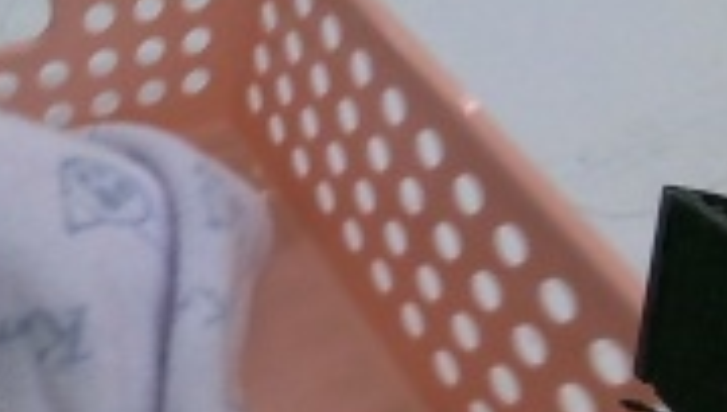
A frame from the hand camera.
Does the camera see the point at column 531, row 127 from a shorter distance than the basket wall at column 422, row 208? No
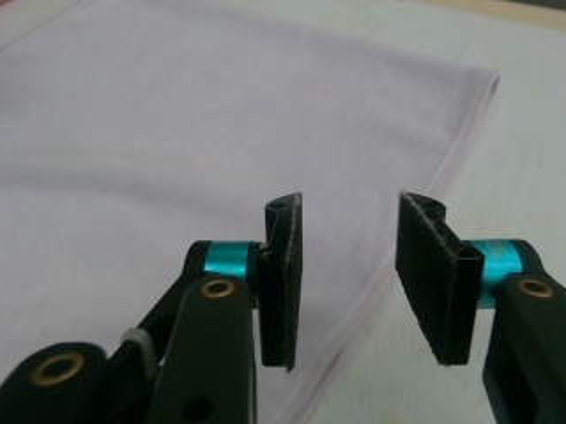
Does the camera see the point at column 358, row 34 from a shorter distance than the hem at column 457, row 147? No
